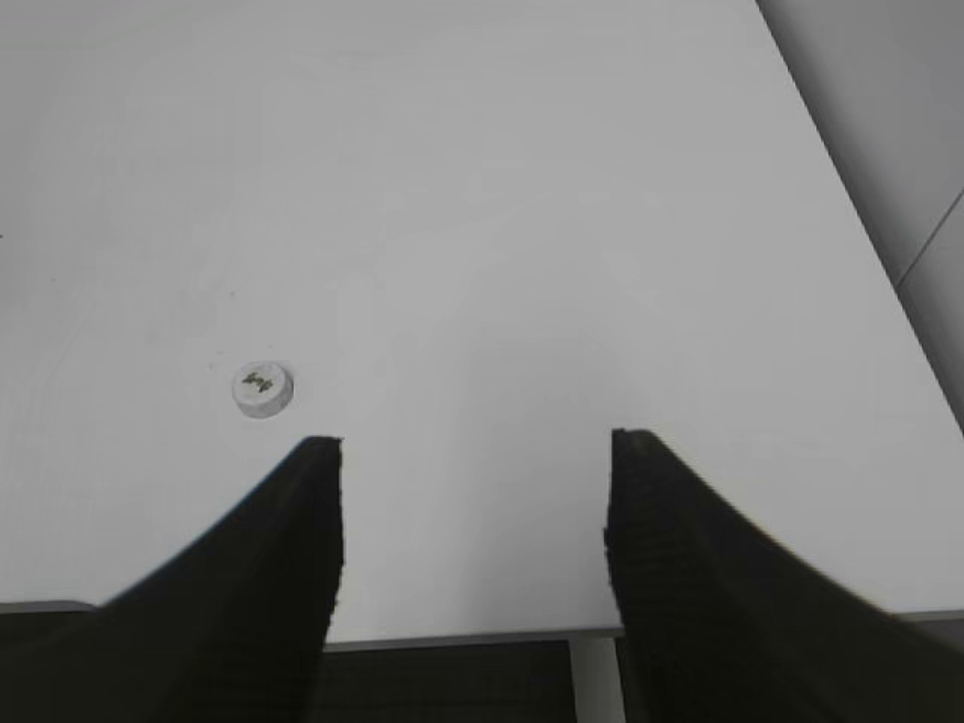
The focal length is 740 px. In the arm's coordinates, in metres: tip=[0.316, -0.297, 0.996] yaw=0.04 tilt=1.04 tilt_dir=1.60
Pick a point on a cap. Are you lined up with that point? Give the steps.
Cap: at (265, 386)
Where the gripper would land if lowered vertically: (458, 715)
Offset right in the image ≈ -0.102 m
Offset up in the image ≈ 0.155 m
Image right, in the arm's axes = (cos(yaw), sin(yaw)) = (cos(0.04), sin(0.04)) = (0.999, 0.040)
Image up, in the arm's axes = (-sin(yaw), cos(yaw)) = (-0.040, 0.999)
Move = offset right * image right + offset up * image up = -0.102 * (0.999, 0.040) + 0.155 * (-0.040, 0.999) = (-0.108, 0.151) m
Goal = tip + move = (0.316, -0.297) + (-0.108, 0.151) = (0.208, -0.146) m
Length of the move = sqrt((-0.108)^2 + 0.151^2) = 0.186 m
Lined up (within 0.02 m)? 0.186 >= 0.02, so no
